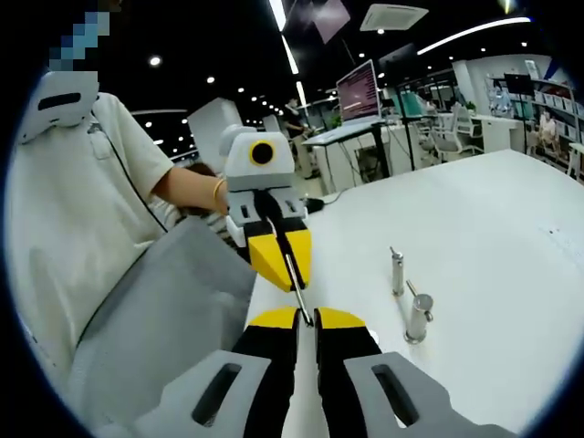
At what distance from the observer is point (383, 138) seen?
5.894 feet

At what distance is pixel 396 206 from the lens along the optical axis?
0.406m

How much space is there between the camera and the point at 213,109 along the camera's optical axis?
3.469 metres

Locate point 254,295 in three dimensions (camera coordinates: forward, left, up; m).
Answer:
(0.305, 0.079, -0.122)

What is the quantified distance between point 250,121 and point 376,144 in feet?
18.006

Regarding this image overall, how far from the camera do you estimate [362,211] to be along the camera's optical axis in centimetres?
44.0

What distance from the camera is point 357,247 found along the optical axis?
332 millimetres

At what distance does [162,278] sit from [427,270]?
37.5 centimetres

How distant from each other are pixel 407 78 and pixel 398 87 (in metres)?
0.150

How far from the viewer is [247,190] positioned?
0.674ft

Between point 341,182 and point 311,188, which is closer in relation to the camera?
point 341,182

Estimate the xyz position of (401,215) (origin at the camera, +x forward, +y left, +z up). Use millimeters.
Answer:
(365, -210, 16)

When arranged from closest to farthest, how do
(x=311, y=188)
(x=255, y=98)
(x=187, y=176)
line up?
1. (x=187, y=176)
2. (x=311, y=188)
3. (x=255, y=98)

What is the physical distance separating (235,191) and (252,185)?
0.020 metres

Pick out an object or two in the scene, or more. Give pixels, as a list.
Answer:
- thin cotter pin [297,289]

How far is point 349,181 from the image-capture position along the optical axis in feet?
6.435

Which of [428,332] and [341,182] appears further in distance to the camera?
[341,182]

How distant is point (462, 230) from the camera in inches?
10.11
